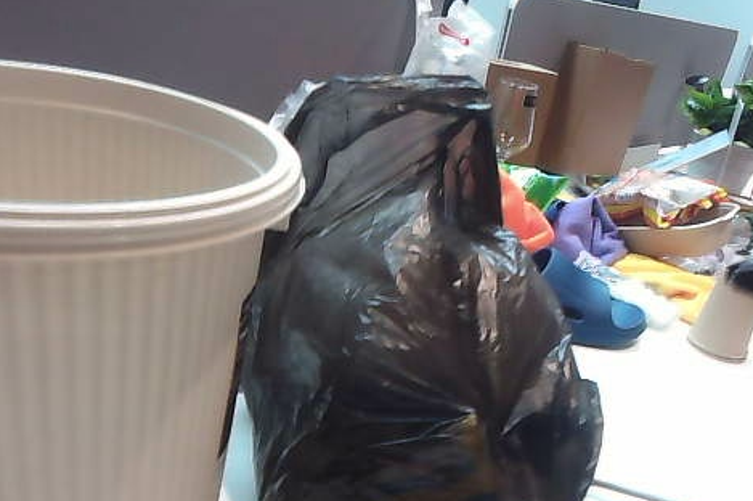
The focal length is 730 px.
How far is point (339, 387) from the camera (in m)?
0.43
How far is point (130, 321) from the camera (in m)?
0.28
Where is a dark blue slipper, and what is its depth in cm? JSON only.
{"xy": [604, 323], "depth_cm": 84.0}
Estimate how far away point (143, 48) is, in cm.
74.2
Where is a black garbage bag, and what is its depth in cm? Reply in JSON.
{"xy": [426, 411], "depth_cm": 41.4}
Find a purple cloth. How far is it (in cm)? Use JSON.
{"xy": [583, 227], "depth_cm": 104.6}
